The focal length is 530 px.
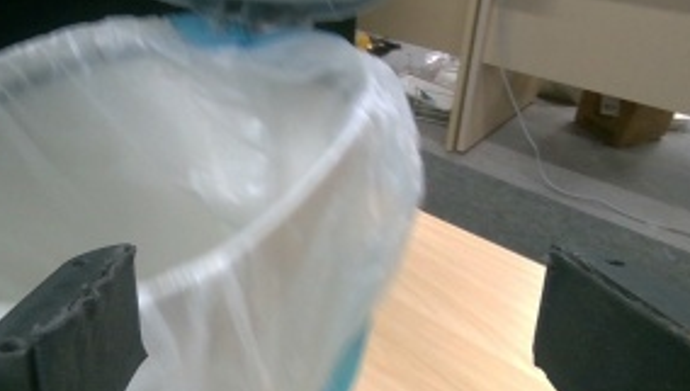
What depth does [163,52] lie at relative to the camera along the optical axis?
0.277m

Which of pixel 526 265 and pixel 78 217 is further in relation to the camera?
pixel 526 265

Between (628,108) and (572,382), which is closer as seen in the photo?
(572,382)

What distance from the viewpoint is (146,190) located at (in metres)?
0.312

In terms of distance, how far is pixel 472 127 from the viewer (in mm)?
1824

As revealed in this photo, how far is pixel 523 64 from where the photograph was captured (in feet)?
5.366

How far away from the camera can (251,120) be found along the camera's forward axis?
281 mm

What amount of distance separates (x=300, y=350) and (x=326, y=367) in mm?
24

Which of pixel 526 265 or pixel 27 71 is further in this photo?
pixel 526 265

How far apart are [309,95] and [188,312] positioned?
147 mm

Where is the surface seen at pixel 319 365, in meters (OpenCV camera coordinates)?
(-0.009, 0.059, 0.181)

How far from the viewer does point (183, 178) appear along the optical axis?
314mm

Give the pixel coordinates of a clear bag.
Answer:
(139, 185)

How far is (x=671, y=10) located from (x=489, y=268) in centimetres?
118.3

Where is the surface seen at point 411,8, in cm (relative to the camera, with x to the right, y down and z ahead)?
(20.9, -60.1, 178.0)

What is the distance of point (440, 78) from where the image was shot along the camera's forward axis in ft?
7.037

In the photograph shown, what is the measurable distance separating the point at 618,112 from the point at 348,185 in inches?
76.92

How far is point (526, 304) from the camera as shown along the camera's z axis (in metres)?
0.447
